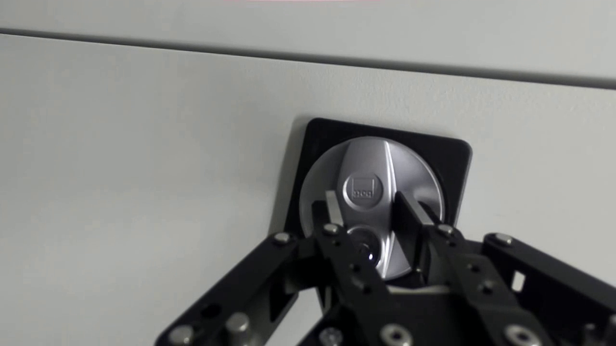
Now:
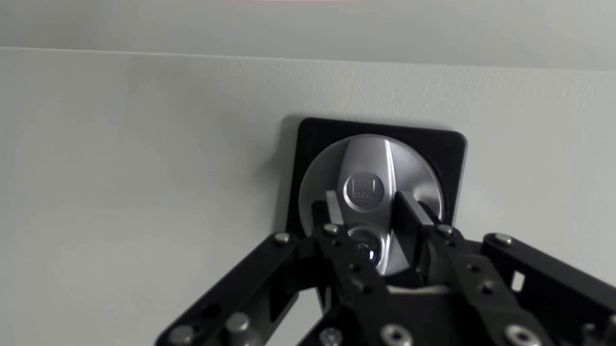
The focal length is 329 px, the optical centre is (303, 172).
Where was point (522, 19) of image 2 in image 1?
out of view
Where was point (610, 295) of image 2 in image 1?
on the gripper
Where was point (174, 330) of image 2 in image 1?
on the gripper
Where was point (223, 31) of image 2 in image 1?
out of view
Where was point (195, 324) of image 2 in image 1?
on the gripper
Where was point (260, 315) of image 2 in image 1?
on the gripper
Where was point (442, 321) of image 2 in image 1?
on the gripper
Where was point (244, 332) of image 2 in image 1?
on the gripper
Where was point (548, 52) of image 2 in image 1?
out of view
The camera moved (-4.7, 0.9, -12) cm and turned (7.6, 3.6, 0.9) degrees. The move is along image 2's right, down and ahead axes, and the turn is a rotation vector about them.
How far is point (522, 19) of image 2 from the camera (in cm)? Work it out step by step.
Same point in image 1: out of view, so can't triangulate
Depth by eye ≈ 30.7 cm
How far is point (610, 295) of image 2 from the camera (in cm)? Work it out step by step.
Same point in image 1: it moves with the camera, so can't triangulate
Depth by eye ≈ 9.2 cm
